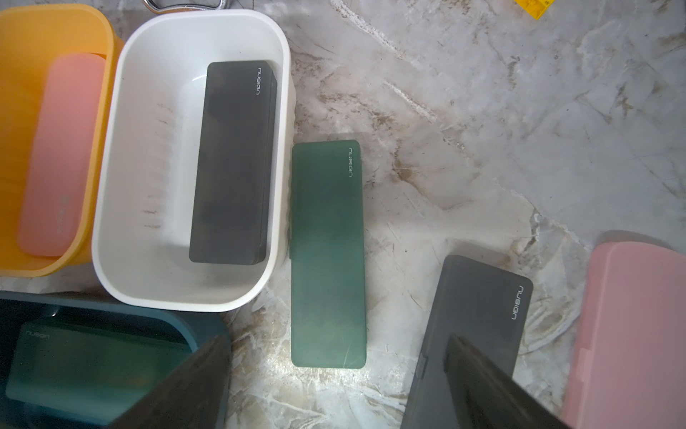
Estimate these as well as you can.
**On which side, left or right, of the fingers is the gripped green case at pixel (84, 363)? Return JSON.**
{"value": "left"}

**How far forward until the jaws are level with the teal tub at pixel (111, 302)? Answer in centimeters. Return JSON.**
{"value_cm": 8.3}

**In this picture, how far from the camera is the loose green case at pixel (326, 256)? Answer in centimeters. Return JSON.**
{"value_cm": 22.5}

